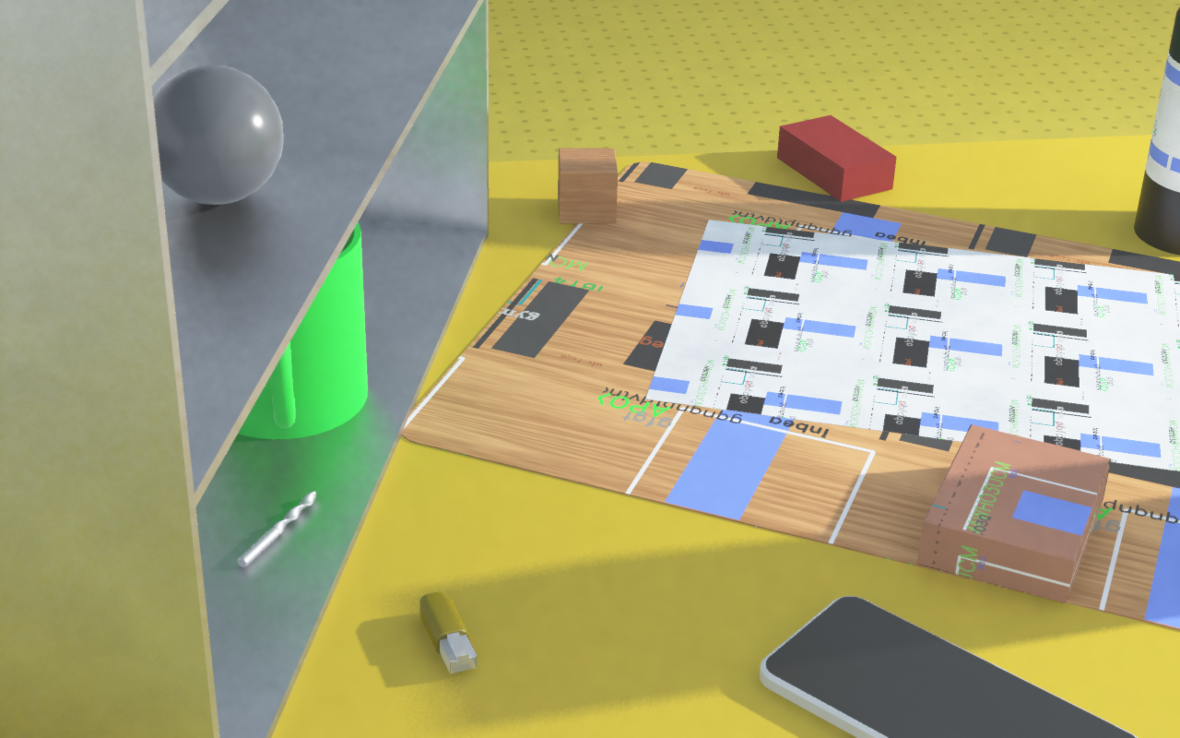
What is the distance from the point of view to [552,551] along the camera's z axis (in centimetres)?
85.4

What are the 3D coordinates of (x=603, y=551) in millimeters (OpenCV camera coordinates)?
(6, 83, 855)

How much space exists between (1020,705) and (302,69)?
18.07 inches

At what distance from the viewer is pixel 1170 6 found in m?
3.648

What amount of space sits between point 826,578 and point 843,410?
0.140 meters

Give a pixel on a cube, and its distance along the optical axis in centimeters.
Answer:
[587,185], 111.8 centimeters

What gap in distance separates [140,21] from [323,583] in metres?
0.351

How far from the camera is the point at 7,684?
2.191 ft

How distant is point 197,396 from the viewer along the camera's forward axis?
670mm

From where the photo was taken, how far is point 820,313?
104.5 centimetres

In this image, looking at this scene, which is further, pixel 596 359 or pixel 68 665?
pixel 596 359

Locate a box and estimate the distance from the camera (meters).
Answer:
(1015, 513), 0.844 meters

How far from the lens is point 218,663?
30.46 inches

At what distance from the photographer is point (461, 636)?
0.787 m

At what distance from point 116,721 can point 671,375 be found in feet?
1.311

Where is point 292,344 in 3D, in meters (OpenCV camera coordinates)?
(-0.142, -0.012, 0.890)

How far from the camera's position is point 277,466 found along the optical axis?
0.897 metres

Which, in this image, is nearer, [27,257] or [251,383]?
[27,257]

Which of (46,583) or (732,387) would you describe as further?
(732,387)
